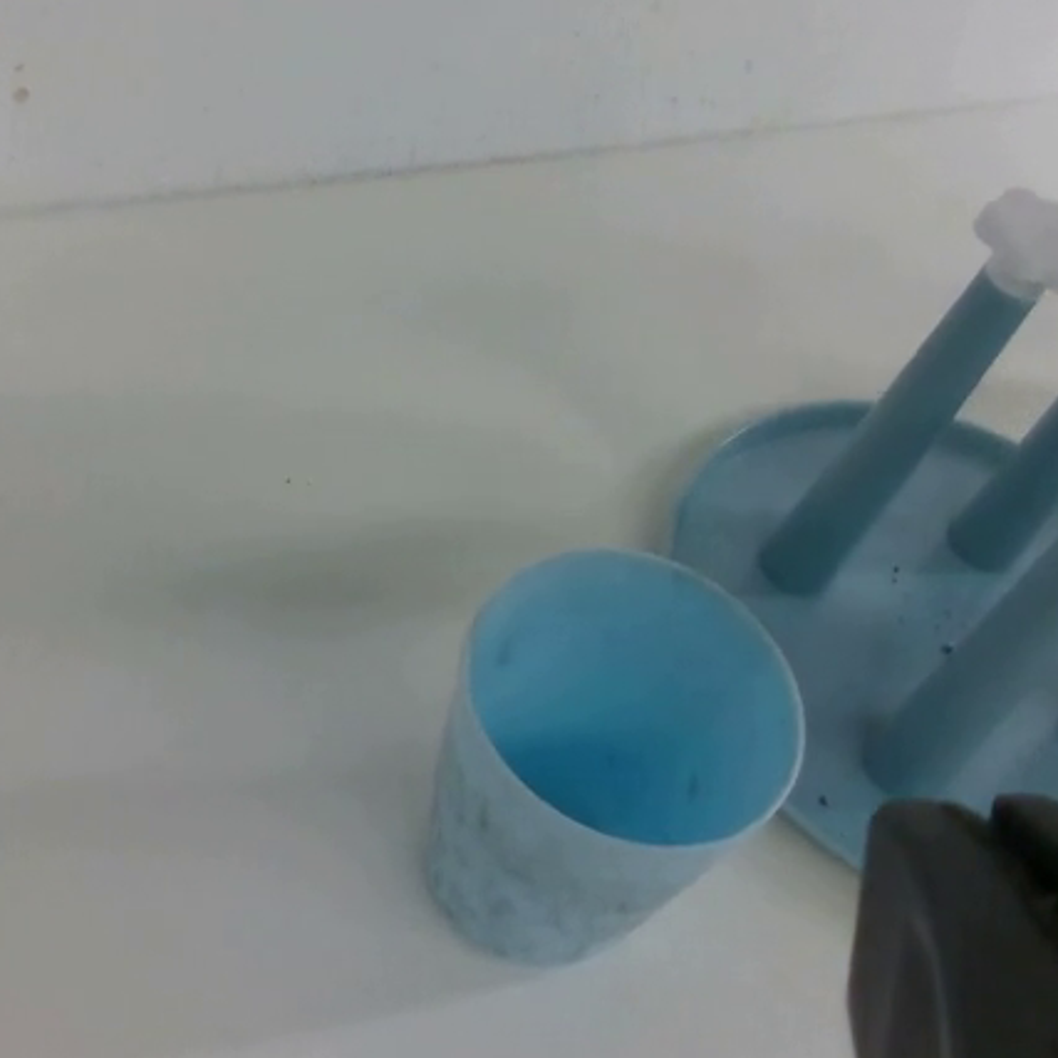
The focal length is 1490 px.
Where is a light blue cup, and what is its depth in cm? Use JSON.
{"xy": [625, 734], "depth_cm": 38.4}
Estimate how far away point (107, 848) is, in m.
0.392
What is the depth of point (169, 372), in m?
0.512
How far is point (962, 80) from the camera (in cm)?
68.3
